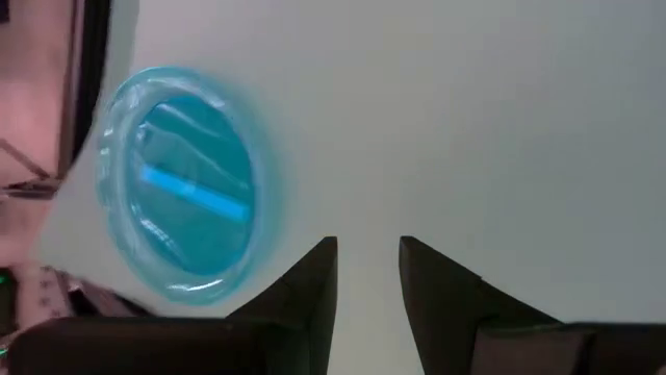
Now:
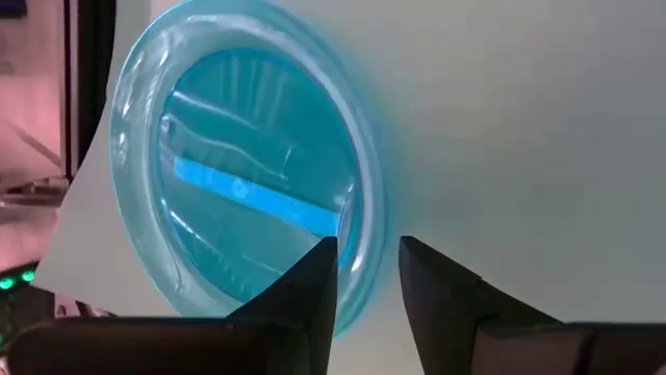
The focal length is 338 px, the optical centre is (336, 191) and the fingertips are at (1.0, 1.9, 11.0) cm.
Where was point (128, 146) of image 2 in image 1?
[110, 156]
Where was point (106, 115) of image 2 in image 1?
[95, 135]
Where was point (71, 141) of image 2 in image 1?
[65, 151]
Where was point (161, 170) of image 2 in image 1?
[132, 174]
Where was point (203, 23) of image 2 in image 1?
[157, 83]
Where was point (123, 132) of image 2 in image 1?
[108, 147]
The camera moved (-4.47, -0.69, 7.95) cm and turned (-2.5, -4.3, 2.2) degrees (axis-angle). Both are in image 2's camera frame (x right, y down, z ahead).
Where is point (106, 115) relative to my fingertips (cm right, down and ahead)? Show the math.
Same point in image 1: (95, 135)
Lens distortion: small, but the point shifts too little to triangulate reliably
Depth ≈ 17.4 cm
Right of the camera ≈ -12.0 cm
Down from the camera ≈ -4.0 cm
Offset = (right, down, depth) - fingertips = (-12.0, -4.0, 17.4) - (1.0, 1.9, 11.0) = (-13.0, -5.9, 6.4) cm
Between the fingers? no
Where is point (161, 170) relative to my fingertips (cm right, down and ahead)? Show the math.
Same point in image 1: (132, 174)
Lens distortion: small
With the camera's turn undone = (132, 174) rotated by (2.5, 4.3, -2.2) degrees = (164, 167)
Disparity in x = 164 - 161 = 3 px, too small to triangulate
Depth ≈ 16.7 cm
Right of the camera = (x - centre x) * depth / focal length = (161 - 336) * 16.7 / 338 = -8.6 cm
Down from the camera = (y - centre y) * depth / focal length = (170 - 191) * 16.7 / 338 = -1.0 cm
Offset = (right, down, depth) - fingertips = (-8.6, -1.0, 16.7) - (1.0, 1.9, 11.0) = (-9.6, -2.9, 5.7) cm
Between the fingers? no
